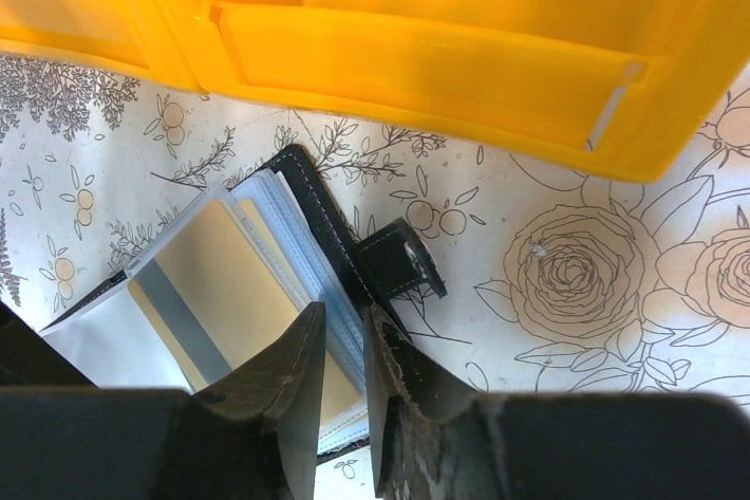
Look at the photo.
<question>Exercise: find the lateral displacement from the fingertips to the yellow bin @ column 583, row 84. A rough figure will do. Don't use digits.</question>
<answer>Right: forty-seven millimetres.</answer>
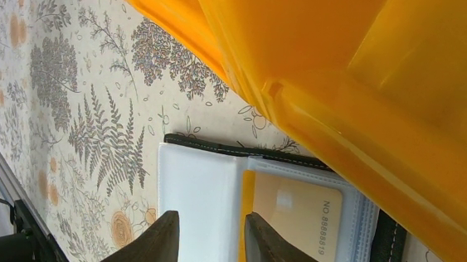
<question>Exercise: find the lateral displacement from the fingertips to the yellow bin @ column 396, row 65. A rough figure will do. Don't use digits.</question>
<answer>Right: seventy millimetres.</answer>
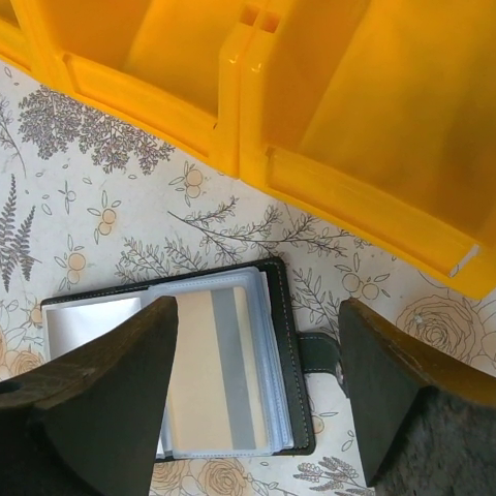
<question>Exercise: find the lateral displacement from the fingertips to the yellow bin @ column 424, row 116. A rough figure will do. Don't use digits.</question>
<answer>Right: eighty-one millimetres.</answer>
